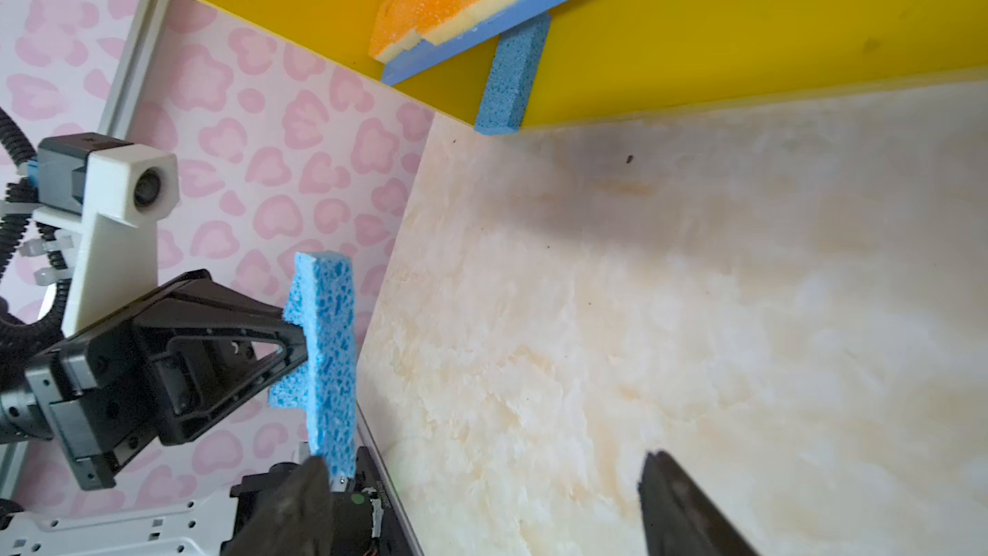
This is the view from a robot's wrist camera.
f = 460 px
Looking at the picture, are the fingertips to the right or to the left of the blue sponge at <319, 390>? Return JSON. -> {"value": "right"}
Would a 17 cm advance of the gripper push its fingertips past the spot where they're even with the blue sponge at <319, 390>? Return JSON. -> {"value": true}
